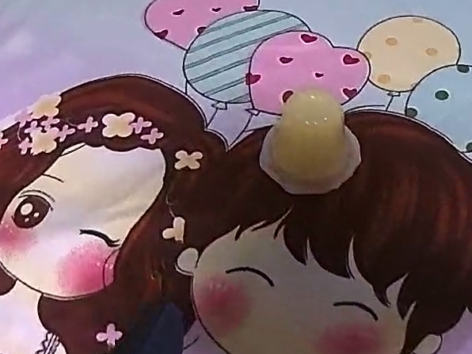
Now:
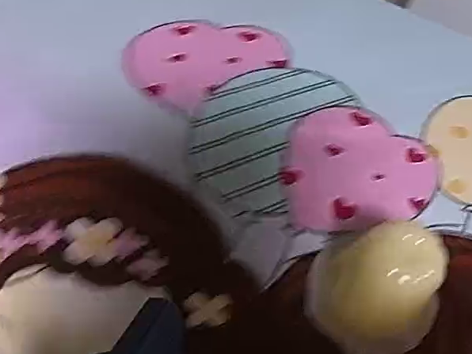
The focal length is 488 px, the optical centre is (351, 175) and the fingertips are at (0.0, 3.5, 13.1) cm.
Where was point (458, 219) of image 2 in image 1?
[383, 101]
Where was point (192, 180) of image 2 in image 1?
[185, 84]
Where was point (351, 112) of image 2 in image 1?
[301, 34]
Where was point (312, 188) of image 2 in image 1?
[268, 84]
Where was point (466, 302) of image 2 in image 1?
[382, 159]
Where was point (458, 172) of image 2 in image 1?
[386, 69]
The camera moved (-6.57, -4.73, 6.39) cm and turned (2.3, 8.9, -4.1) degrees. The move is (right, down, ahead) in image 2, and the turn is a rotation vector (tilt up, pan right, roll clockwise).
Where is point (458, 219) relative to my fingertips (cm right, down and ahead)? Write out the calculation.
In image 1: (383, 101)
Lens distortion: small
With the camera's turn undone = (383, 101) rotated by (-2.3, -8.9, 4.1) degrees = (312, 121)
Shift in x = 312 − 458 = -146 px
Pixels from centre = 312 − 351 = -39 px
Depth = (focal length × move right − pixels from centre × move ahead) / shift = (488 × (-6.57) − (-39) × 6.39) / (-146) = (-3206.16 − (-249.21)) / (-146) = -2956.95 / (-146) = 20.3 cm
Right of the camera = (x − centre x) × depth / focal length = (458 − 351) × 20.3 / 488 = 4.5 cm
Down from the camera = (y − centre y) × depth / focal length = (219 − 175) × 20.3 / 488 = 1.8 cm
From the fingertips = (right, down, depth) − fingertips = (4.5, 1.8, 20.3) − (0.0, 3.5, 13.1) = (4.5, -1.7, 7.2) cm
Would the fingertips close on that exact spot? no
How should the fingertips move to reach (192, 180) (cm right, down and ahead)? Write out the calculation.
In image 1: (185, 84)
Lens distortion: too large to triangulate
Estimated depth ≈ 16.6 cm
Right of the camera ≈ -5.6 cm
Down from the camera ≈ 0.2 cm
From the fingertips = (right, down, depth) − fingertips = (-5.6, 0.2, 16.6) − (0.0, 3.5, 13.1) = (-5.6, -3.3, 3.5) cm
Would the fingertips close on that exact spot? no
